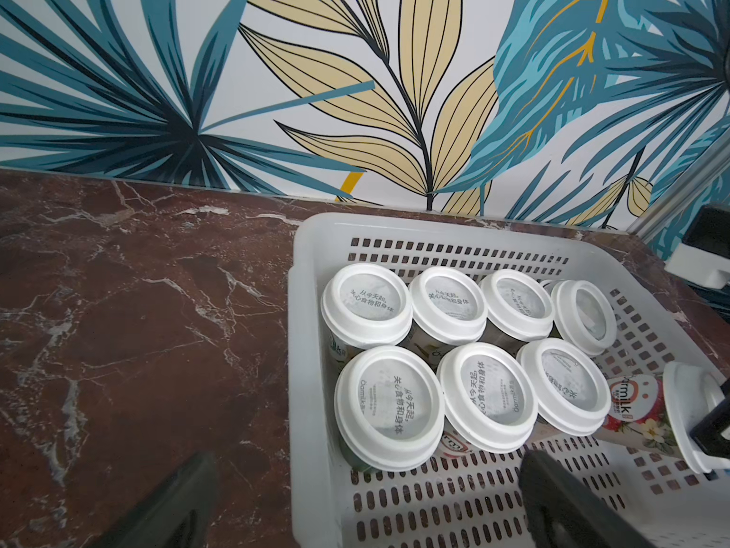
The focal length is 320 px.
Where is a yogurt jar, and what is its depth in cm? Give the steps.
Position in the image: (388, 398)
Endpoints: (334, 409), (443, 407)
Span in pixels = √((443 - 334)² + (409 - 407)²) = 109 px
True span ≈ 6.8 cm
Depth = focal length × true span / span in pixels = 320 × 6.8 / 109 = 20.0 cm
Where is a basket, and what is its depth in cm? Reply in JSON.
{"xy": [442, 515], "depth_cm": 23.7}
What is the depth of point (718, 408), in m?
0.204
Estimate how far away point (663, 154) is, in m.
0.592
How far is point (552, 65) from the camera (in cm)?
43.2
